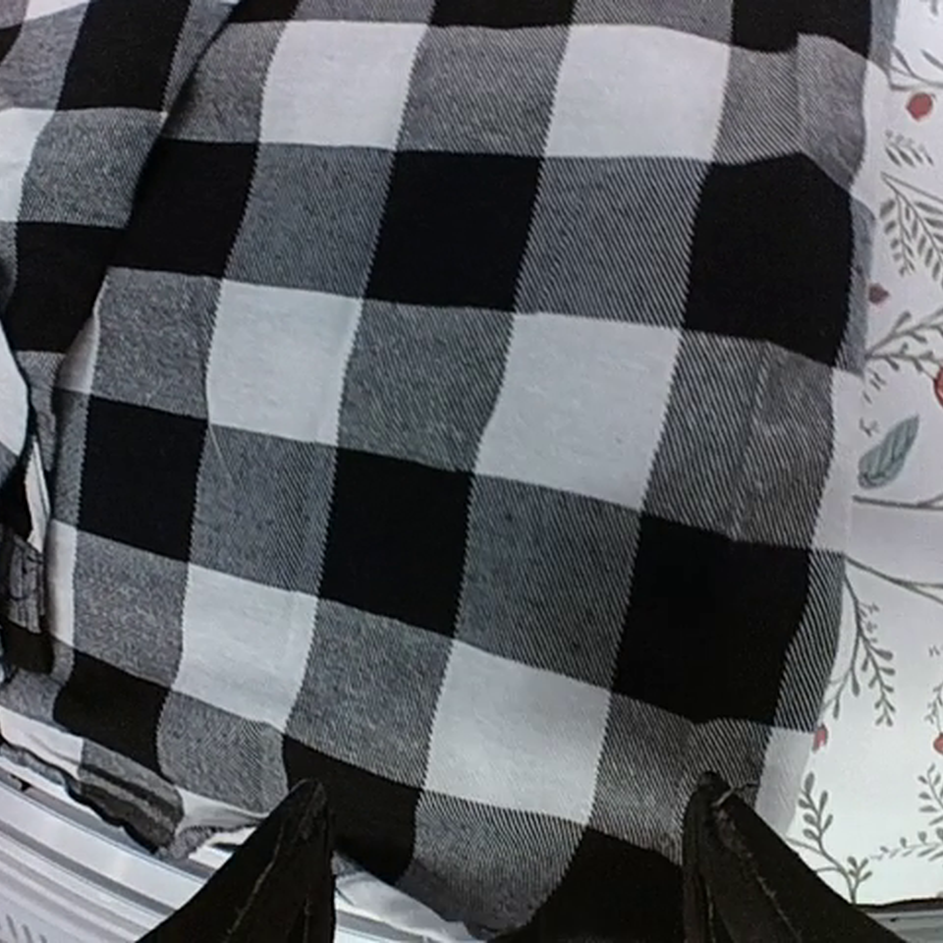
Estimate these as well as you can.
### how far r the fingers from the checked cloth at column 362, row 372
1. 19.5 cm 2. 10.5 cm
2.

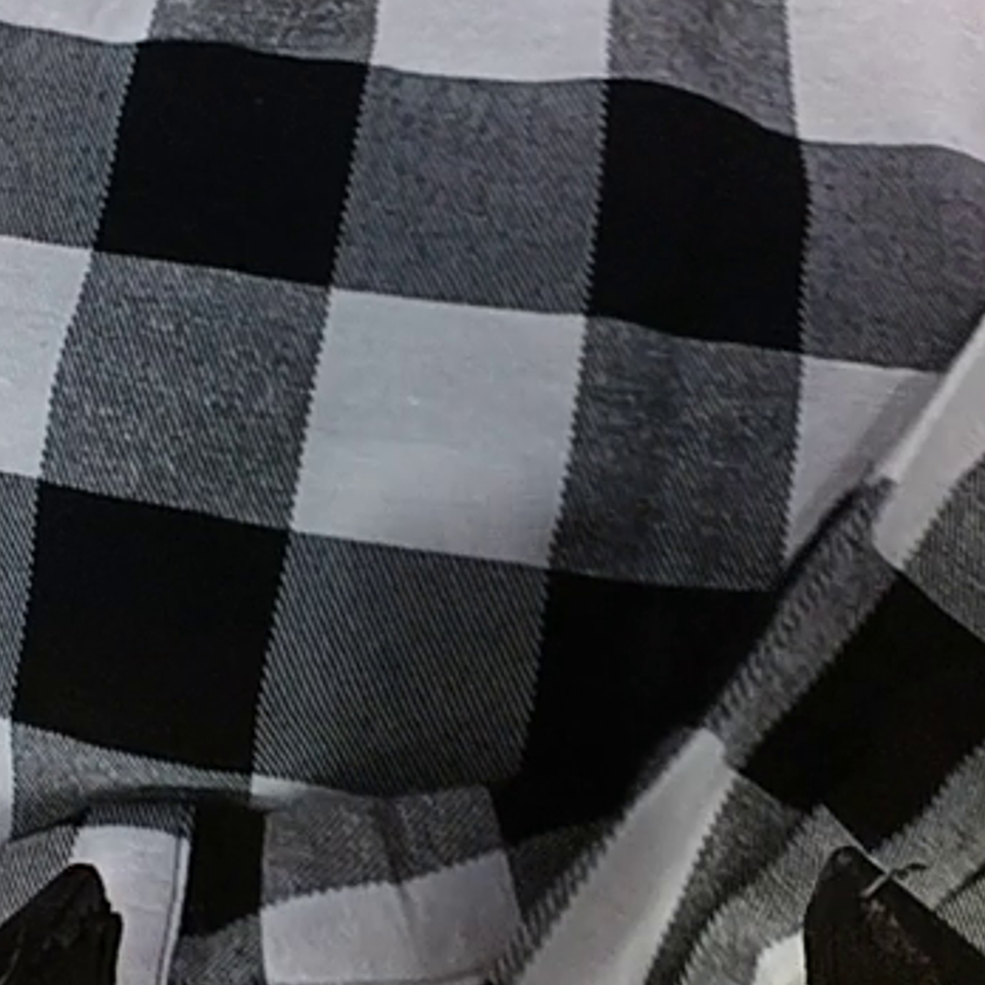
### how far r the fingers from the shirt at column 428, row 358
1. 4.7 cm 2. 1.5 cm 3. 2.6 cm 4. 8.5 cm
4.

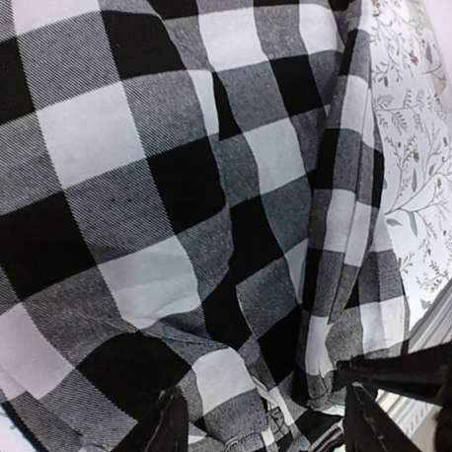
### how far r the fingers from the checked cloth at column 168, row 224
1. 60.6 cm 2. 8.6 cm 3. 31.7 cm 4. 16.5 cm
2.

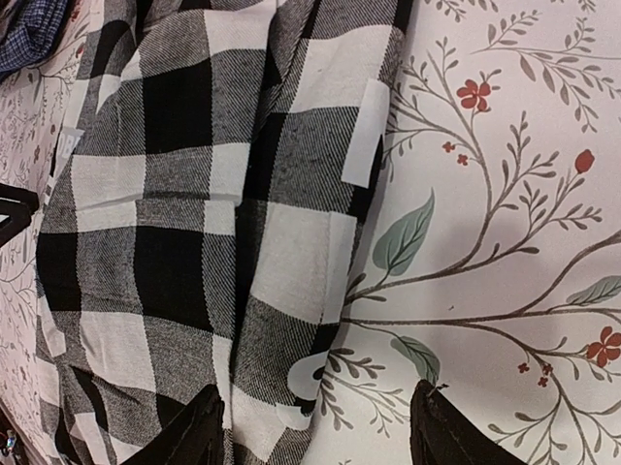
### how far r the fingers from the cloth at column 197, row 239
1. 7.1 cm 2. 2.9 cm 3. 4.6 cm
1.

